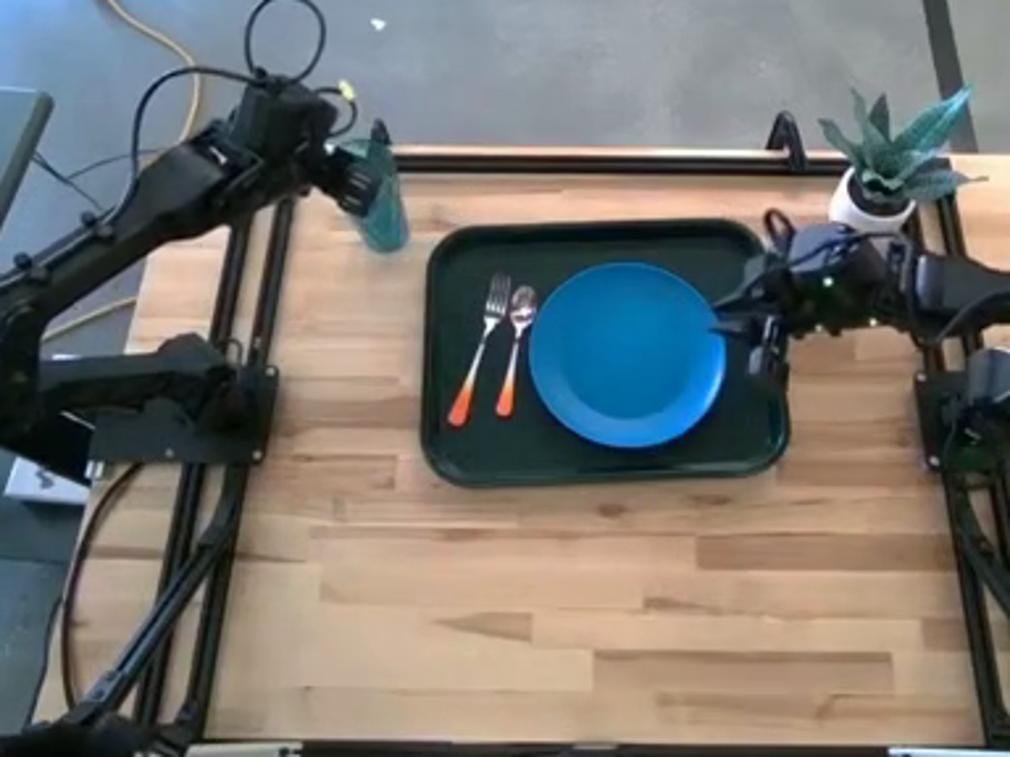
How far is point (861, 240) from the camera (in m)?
0.77
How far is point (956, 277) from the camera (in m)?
0.78
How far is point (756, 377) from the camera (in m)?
0.85
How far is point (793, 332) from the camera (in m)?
0.89
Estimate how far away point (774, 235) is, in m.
0.93
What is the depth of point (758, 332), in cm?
89.5
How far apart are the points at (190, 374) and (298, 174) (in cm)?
24.3
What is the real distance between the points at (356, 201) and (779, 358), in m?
0.48
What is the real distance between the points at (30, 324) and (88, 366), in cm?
13.3
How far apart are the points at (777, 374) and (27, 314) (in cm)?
67.2
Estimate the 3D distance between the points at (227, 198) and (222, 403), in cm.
28.8
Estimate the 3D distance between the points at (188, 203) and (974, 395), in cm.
81.2
